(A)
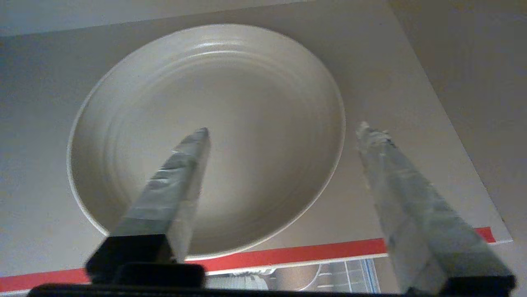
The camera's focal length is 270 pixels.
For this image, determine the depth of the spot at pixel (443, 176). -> approximately 19.5 cm
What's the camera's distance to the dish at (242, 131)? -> approximately 23.0 cm
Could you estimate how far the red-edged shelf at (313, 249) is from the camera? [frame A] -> approximately 17.9 cm
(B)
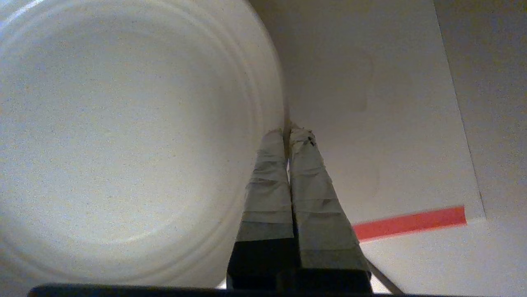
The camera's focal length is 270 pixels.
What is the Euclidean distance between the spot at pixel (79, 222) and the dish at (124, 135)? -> approximately 5.9 cm
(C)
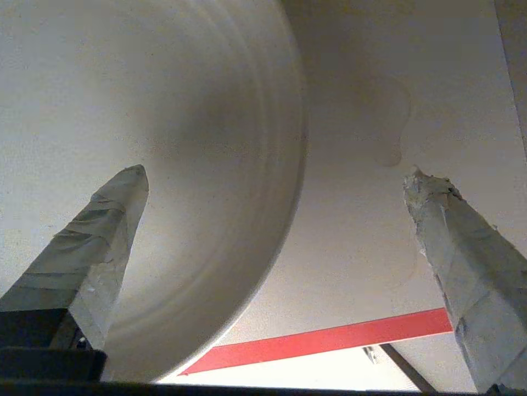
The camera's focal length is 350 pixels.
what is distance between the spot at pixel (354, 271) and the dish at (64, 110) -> approximately 14.5 cm
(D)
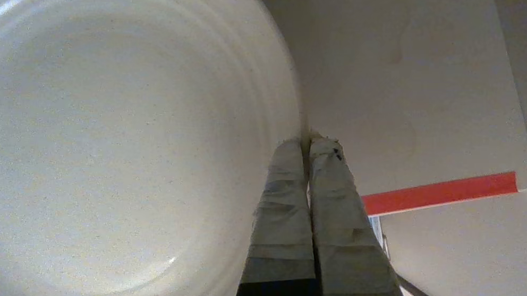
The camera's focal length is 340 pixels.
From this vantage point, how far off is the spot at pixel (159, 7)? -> approximately 16.5 cm
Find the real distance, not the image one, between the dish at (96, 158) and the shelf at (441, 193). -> approximately 17.1 cm
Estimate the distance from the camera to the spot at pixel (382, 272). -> approximately 7.5 cm
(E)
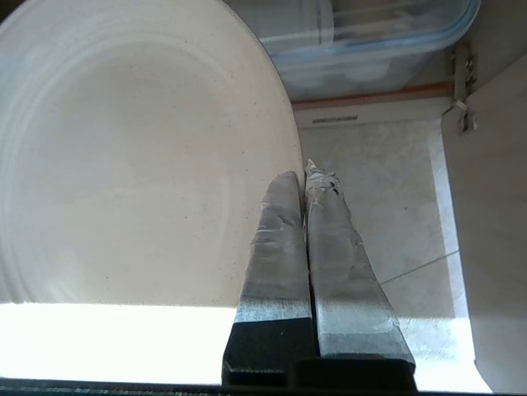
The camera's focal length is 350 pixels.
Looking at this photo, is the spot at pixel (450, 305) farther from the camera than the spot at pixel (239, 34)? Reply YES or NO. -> YES
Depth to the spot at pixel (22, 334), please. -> approximately 17.2 cm
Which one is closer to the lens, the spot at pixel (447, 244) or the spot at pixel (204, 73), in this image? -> the spot at pixel (204, 73)
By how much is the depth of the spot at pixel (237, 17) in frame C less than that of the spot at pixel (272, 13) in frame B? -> 2.5 cm
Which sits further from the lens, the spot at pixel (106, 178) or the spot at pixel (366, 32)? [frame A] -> the spot at pixel (366, 32)
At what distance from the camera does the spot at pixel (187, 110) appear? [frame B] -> approximately 15.9 cm
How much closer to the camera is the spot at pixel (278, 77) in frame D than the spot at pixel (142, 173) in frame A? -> 6.3 cm
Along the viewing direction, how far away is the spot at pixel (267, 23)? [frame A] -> approximately 29.0 cm
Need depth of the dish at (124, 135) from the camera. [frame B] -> approximately 16.0 cm
